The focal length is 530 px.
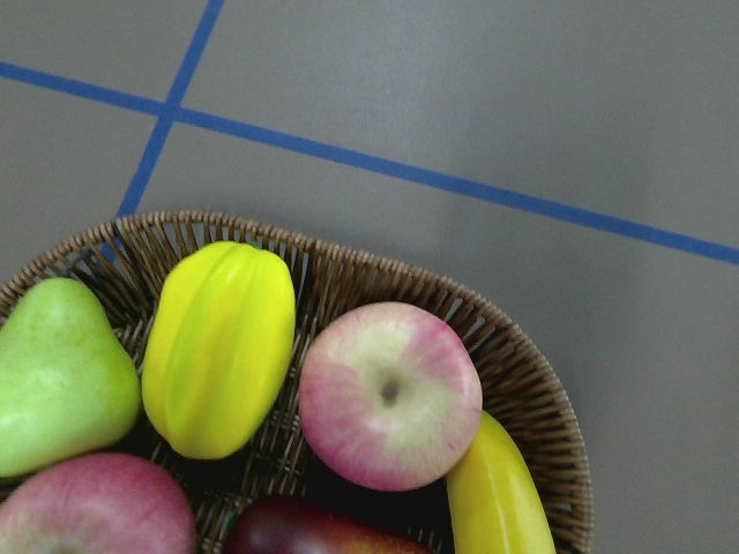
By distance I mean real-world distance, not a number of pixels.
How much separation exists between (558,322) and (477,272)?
0.054 m

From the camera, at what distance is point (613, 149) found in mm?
332

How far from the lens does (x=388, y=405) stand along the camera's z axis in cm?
21.3

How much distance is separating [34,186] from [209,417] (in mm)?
203

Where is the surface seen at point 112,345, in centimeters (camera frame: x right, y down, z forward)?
(-12.0, 3.3, 24.8)

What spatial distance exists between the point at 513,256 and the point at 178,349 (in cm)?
19.4

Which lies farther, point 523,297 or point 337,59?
point 337,59

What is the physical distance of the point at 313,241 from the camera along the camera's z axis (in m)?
0.269

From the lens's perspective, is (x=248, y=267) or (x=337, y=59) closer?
(x=248, y=267)

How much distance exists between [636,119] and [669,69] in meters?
0.044

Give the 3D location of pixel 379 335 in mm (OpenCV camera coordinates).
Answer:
(4, 25, 222)

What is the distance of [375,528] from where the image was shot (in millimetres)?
231

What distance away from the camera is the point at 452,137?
0.332 meters

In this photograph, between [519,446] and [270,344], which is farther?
[519,446]

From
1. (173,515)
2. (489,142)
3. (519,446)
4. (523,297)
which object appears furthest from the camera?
(489,142)

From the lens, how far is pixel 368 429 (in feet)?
0.688

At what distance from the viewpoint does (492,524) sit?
0.216 metres

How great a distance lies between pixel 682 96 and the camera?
0.341 metres

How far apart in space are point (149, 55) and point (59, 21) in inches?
2.65

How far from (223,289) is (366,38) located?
0.207 meters

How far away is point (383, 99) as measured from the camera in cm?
33.8

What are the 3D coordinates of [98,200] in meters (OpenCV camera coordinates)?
(-0.163, -0.045, 0.321)

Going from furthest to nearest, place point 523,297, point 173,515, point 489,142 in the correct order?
point 489,142, point 523,297, point 173,515
